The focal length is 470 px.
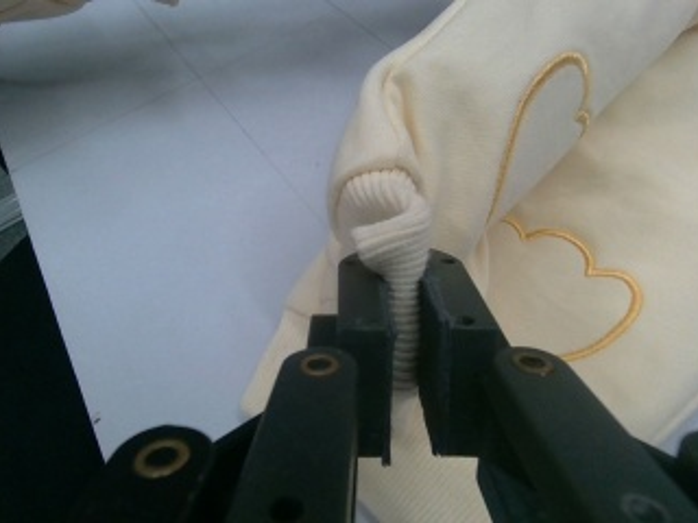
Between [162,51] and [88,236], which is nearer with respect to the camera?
[88,236]

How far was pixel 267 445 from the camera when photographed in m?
0.056

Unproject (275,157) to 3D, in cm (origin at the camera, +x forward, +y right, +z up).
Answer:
(22.5, -3.5, 4.9)

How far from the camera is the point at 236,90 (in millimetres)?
254

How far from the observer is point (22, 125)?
0.257 m

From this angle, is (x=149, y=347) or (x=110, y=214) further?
(x=110, y=214)

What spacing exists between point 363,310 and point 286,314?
10.0cm

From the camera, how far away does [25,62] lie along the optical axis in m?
0.288

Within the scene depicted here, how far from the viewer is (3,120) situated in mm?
260

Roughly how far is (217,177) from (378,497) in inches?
6.15

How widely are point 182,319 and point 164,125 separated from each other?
0.379 ft

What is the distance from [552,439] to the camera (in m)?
0.056

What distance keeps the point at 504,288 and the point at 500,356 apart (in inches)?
4.00

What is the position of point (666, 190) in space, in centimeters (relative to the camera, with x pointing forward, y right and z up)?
(17.3, 11.7, 2.6)

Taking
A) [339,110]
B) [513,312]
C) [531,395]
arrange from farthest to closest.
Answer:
1. [339,110]
2. [513,312]
3. [531,395]

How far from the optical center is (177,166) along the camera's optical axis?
0.228 m

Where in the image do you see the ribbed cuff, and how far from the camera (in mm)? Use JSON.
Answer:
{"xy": [391, 234], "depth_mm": 92}

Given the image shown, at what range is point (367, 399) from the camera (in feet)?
0.256
